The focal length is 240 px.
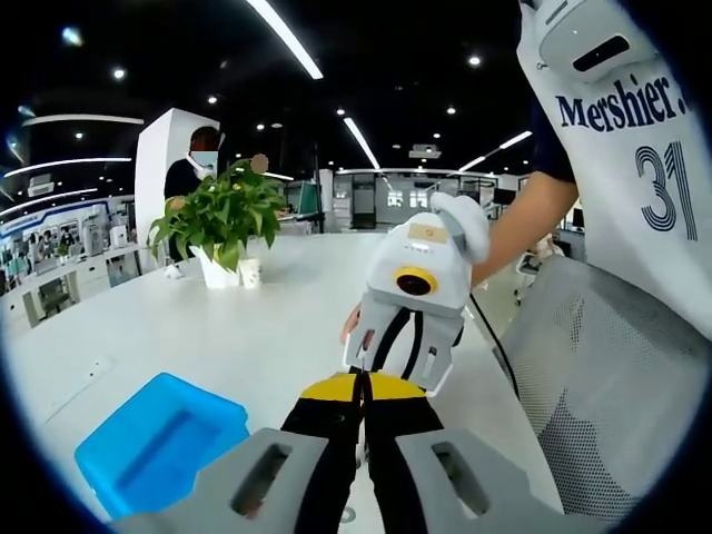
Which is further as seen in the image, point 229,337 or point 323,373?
point 229,337

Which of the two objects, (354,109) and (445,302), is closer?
(445,302)

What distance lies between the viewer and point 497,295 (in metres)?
2.548

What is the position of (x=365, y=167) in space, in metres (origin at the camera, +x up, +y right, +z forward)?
(2.291, 0.120, 4.980)

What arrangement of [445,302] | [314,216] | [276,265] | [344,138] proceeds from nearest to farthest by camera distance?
[445,302], [276,265], [314,216], [344,138]

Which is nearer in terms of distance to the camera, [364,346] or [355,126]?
[364,346]

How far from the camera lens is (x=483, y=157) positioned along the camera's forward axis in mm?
4441

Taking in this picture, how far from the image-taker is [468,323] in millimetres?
382

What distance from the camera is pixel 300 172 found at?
1806mm

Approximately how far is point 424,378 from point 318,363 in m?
0.178

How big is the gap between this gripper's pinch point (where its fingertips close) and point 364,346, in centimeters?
6.4

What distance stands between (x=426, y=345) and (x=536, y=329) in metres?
0.190

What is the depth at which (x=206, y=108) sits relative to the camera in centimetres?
221.1

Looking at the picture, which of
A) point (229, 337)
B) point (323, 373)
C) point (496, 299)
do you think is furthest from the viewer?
point (496, 299)

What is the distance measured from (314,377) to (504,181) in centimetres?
628.2

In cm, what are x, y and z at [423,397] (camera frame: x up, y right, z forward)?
(-5.2, 2.5, 8.2)

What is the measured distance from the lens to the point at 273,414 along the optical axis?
20.0cm

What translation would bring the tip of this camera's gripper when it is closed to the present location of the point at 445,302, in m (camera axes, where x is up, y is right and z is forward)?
(0.035, 0.056, 0.041)

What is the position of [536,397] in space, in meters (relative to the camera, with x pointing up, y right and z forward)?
(-0.149, 0.204, 0.182)

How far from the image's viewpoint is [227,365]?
27.0cm

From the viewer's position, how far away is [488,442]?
149 mm

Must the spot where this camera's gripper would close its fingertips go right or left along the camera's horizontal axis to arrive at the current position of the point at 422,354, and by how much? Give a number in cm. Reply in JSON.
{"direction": "right", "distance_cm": 4.3}

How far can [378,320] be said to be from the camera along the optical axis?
0.612 feet

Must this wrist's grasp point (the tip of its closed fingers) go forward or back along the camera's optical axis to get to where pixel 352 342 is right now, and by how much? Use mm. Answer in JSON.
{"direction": "forward", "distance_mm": 67}

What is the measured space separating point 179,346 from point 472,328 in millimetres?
501

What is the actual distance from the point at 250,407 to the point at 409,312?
7.81 inches
